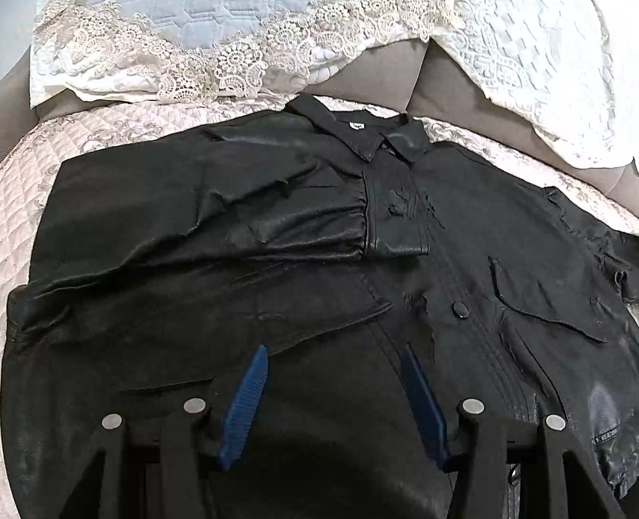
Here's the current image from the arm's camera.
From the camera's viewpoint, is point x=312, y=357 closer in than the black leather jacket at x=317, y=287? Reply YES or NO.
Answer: YES
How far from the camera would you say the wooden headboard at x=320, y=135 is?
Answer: not visible
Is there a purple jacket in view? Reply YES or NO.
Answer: NO
